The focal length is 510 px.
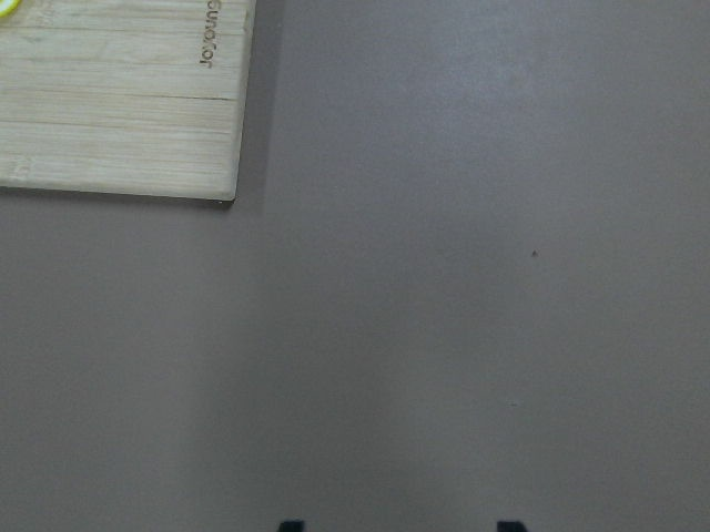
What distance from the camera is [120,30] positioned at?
0.349 m

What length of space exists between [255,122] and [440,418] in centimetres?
23.2

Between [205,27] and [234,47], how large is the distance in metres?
0.025

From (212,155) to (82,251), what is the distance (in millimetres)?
115

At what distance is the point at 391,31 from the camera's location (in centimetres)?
35.2

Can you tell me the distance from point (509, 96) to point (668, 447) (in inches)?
9.53

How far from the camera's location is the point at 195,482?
1.093ft

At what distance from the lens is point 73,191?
1.177 feet

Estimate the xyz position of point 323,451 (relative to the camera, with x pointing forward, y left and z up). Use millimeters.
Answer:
(329, 21, -120)

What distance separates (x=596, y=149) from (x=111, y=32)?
334 millimetres

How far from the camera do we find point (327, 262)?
34.0cm

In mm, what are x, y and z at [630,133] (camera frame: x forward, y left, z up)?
(332, -178, 85)

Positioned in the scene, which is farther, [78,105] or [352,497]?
[78,105]

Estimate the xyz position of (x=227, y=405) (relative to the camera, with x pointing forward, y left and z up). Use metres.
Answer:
(0.336, 0.084, -0.092)

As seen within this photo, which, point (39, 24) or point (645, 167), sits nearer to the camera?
point (645, 167)

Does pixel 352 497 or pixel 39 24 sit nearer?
pixel 352 497

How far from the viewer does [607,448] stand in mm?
315

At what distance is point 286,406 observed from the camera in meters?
0.333

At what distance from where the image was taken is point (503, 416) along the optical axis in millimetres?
322

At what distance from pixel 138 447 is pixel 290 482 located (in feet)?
0.341

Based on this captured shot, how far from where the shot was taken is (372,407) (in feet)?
1.079
